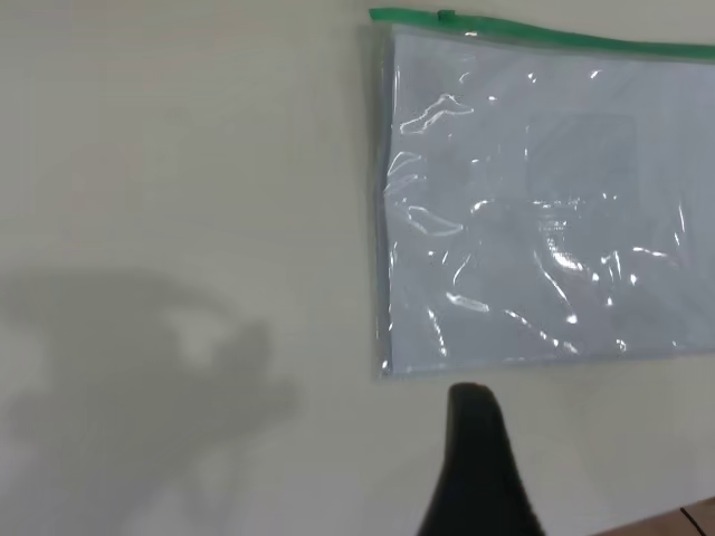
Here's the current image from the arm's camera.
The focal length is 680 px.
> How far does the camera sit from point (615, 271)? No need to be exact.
50 centimetres
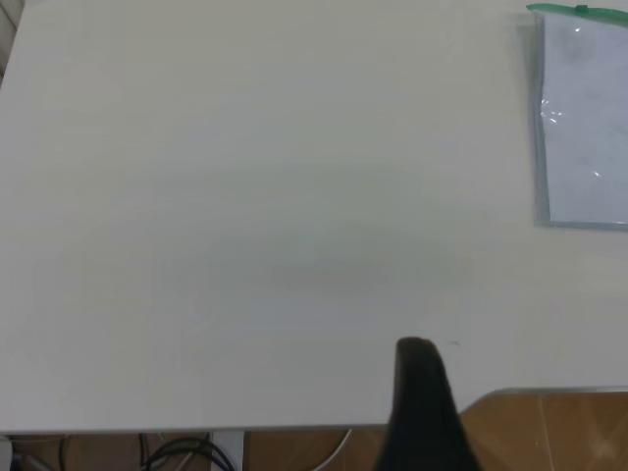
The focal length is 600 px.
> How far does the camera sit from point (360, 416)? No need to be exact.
44 centimetres
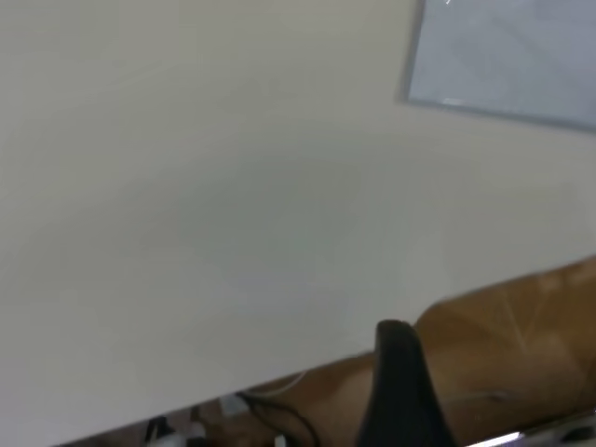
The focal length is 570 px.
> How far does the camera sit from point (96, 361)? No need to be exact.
47 centimetres
